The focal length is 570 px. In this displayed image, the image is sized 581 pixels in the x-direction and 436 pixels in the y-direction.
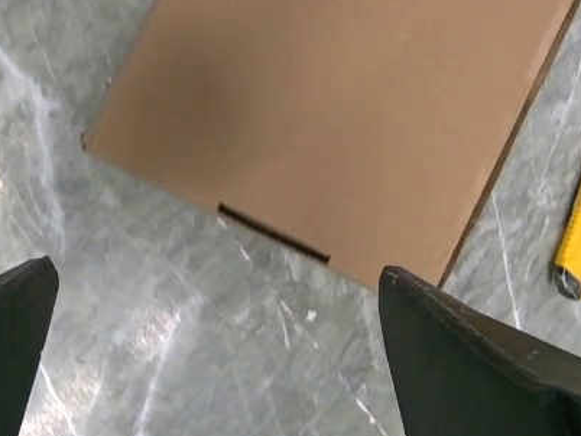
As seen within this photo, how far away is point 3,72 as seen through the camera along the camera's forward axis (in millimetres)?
258

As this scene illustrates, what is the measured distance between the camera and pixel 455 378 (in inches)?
3.93

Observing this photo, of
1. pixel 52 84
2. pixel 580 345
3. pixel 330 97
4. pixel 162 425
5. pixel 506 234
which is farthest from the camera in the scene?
pixel 580 345

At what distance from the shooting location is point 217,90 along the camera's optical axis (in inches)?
9.07

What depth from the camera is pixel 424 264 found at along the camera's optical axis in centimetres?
27.4

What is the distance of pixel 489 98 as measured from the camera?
0.271 meters

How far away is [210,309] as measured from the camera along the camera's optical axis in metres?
0.315

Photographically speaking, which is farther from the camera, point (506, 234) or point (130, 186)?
point (506, 234)

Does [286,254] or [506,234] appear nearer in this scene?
[286,254]

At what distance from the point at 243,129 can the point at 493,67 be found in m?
0.123

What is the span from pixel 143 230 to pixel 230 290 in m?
0.060

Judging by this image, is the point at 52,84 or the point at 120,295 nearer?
the point at 52,84

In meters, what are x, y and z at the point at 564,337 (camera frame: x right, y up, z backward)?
(0.191, -0.083, -0.416)

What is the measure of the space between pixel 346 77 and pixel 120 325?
0.173 metres

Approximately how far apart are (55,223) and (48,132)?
0.046 metres

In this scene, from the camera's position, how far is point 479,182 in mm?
276

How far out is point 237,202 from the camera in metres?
0.239

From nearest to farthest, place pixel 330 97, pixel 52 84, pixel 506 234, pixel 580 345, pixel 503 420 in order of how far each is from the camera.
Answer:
pixel 503 420, pixel 330 97, pixel 52 84, pixel 506 234, pixel 580 345

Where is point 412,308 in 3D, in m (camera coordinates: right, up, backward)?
(0.025, -0.019, -0.122)

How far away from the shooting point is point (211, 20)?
226 mm

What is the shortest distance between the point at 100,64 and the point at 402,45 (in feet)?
0.478

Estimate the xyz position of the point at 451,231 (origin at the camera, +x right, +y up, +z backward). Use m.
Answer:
(0.076, -0.006, -0.276)

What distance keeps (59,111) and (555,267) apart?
1.089 feet
